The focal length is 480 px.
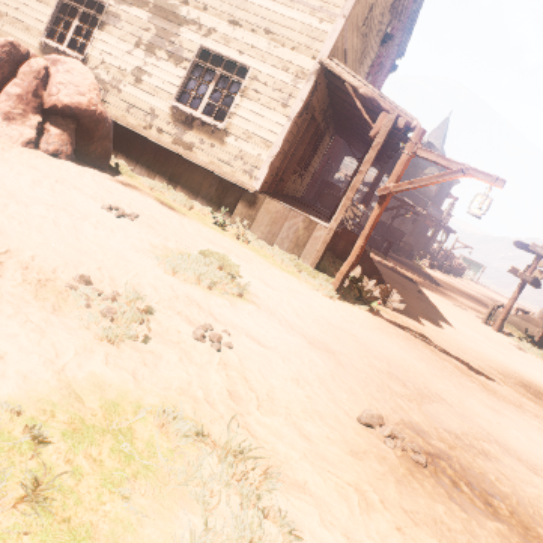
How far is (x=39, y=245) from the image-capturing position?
4227 millimetres

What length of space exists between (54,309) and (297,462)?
76.7 inches

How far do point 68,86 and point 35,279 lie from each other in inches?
248

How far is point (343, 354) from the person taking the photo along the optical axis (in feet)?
20.4

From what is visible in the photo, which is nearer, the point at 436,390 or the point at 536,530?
the point at 536,530

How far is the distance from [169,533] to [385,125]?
897cm

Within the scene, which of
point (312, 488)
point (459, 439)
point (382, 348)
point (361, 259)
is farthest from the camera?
point (361, 259)

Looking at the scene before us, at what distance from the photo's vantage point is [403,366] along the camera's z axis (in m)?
7.18

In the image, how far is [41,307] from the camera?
10.8 ft

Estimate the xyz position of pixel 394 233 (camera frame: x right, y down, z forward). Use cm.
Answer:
(806, -283, 3403)

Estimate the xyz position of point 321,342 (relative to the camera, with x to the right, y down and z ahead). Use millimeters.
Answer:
(547, 797, 6197)

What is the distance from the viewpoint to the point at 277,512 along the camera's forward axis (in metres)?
2.77

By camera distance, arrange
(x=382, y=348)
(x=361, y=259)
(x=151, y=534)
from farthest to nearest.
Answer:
1. (x=361, y=259)
2. (x=382, y=348)
3. (x=151, y=534)

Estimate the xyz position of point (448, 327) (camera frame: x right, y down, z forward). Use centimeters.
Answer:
(425, 122, 1305)

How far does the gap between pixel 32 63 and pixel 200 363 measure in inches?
285

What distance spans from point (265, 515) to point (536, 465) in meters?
4.51

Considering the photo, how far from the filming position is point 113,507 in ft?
7.23

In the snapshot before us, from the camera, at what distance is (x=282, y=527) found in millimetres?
2722

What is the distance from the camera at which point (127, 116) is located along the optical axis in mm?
10675

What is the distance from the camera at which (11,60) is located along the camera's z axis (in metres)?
7.77

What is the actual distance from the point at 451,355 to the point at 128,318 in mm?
7533

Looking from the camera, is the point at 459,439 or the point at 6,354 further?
the point at 459,439
